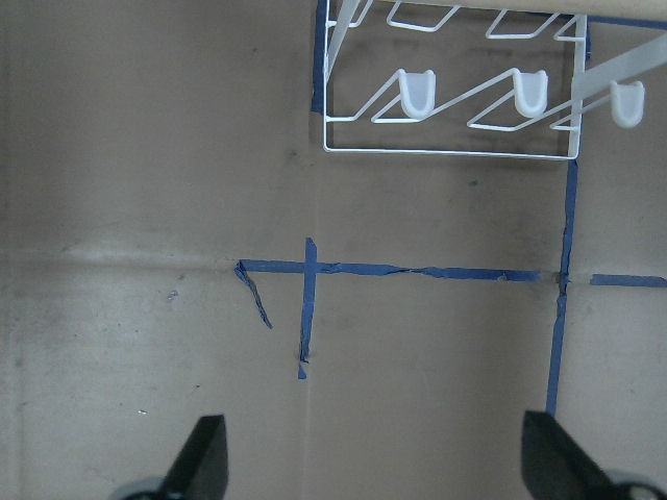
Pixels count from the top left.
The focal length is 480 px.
Query: At what distance from the camera does the spot at 191,221 appear?
Result: Approximately 41.8 centimetres.
Query: From where this photo was taken, how far away is the spot at 317,279?
Result: Approximately 43.4 centimetres.
Query: Report the depth value at the spot at 305,416.
Result: Approximately 44.4 centimetres.
Query: Tell me how far into the scene the spot at 217,101 sits, measured from the camera.
Result: Approximately 41.1 centimetres.
